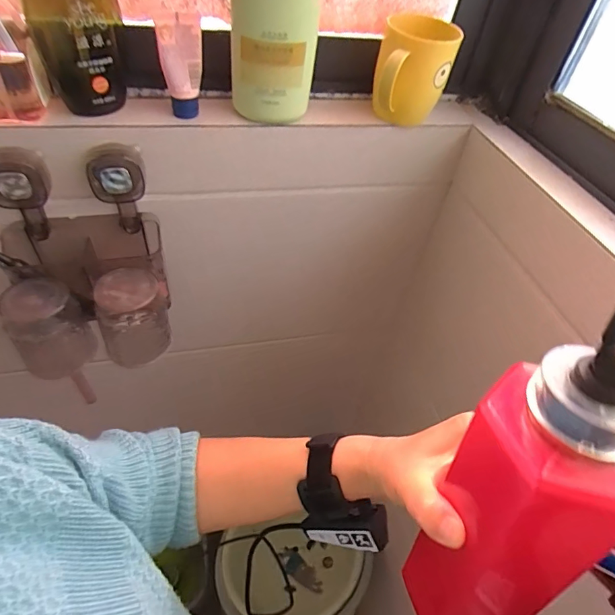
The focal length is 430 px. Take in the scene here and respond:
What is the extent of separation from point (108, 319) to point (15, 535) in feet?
0.791

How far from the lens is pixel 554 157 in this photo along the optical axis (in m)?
0.492

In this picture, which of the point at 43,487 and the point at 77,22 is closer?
the point at 43,487

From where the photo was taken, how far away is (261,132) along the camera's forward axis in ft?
1.584

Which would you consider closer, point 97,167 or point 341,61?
point 97,167

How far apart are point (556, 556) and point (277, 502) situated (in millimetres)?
213

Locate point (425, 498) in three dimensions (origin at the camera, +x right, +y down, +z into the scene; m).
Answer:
(0.066, 0.107, 0.241)

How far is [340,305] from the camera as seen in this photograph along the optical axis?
743 millimetres

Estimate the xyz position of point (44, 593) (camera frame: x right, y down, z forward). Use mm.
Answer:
(-137, 149, 223)

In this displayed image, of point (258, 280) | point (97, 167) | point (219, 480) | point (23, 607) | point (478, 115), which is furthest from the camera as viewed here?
point (258, 280)

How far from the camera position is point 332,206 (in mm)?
592

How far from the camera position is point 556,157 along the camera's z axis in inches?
19.29

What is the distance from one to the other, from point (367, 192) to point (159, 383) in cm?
46.2

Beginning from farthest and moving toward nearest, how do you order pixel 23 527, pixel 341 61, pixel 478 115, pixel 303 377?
pixel 303 377, pixel 478 115, pixel 341 61, pixel 23 527

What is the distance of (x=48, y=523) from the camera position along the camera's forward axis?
24.6 cm

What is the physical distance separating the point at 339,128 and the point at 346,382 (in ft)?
1.528

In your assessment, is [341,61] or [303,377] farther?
[303,377]

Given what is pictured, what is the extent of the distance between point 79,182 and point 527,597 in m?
0.530

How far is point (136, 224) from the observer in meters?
0.513

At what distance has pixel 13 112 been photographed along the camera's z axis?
1.445ft

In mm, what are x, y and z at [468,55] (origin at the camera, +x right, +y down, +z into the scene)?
(205, -321, 547)

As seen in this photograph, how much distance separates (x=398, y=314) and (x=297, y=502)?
1.512ft

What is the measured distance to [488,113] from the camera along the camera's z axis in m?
0.572
